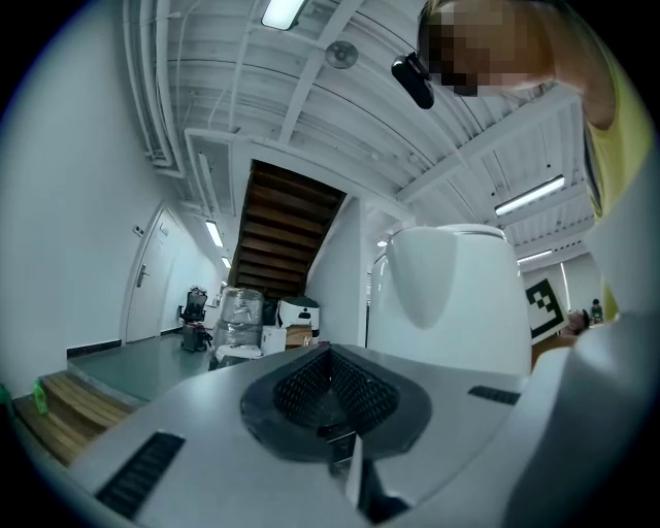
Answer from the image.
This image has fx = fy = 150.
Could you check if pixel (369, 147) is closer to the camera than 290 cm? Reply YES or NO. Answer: YES.
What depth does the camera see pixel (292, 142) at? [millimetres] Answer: 1422 mm.
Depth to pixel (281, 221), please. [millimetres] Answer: 2166 mm.
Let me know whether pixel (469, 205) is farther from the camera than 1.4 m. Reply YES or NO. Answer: YES.
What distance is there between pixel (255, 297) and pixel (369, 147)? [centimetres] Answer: 230.5 cm.
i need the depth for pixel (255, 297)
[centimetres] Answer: 188.6 cm.
